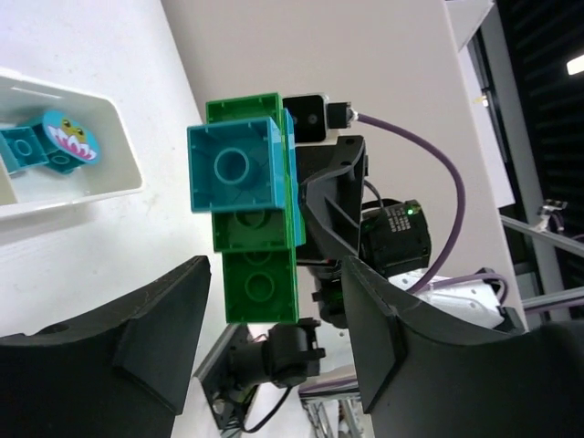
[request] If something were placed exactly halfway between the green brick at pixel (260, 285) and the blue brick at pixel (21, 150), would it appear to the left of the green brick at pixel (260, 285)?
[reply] yes
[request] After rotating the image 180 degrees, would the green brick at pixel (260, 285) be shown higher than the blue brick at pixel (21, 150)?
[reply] yes
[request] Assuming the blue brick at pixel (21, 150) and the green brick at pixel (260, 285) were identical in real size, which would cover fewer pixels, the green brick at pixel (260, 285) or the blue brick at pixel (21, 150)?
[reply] the blue brick
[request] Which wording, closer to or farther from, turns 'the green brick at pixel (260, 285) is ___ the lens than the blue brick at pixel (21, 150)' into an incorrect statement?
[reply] farther from
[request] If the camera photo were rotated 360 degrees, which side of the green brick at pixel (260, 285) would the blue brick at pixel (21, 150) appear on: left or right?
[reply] left
